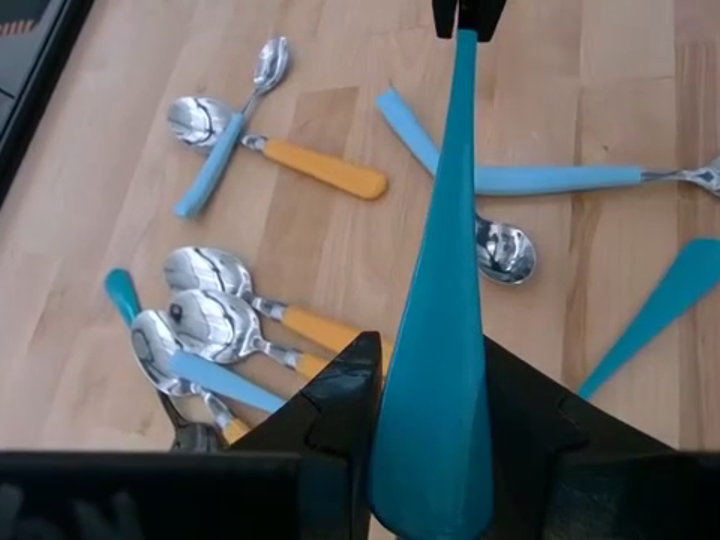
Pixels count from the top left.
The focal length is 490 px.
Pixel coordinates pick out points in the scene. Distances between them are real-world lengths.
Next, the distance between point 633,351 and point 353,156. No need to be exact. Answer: approx 0.20m
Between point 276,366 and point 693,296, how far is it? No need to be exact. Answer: 0.21m or so.
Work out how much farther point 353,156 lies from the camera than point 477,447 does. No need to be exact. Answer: That's about 0.24m.
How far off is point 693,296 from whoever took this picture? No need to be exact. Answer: Somewhere near 0.21m.
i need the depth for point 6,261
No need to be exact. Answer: Somewhere near 0.42m.
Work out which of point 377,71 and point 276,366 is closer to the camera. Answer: That would be point 276,366.
